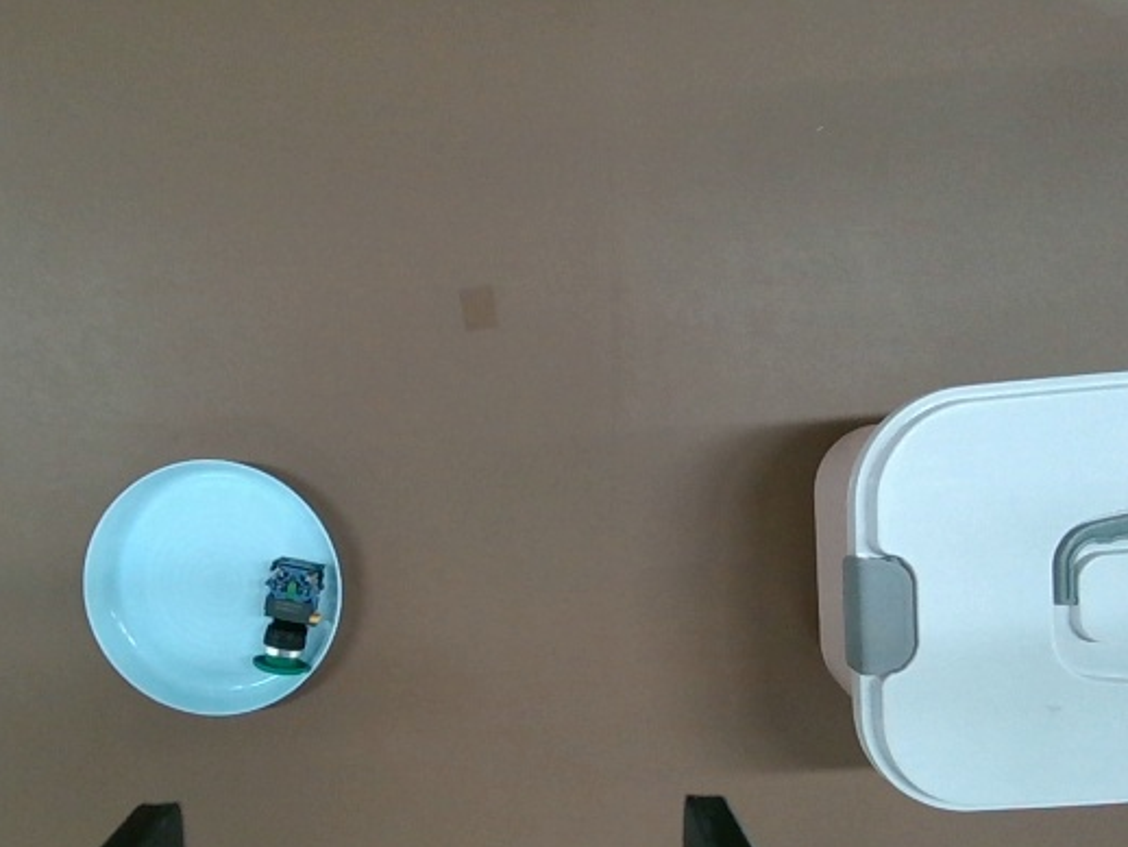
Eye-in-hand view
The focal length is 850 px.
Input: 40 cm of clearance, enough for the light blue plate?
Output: yep
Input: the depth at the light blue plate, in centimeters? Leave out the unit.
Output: 61.0
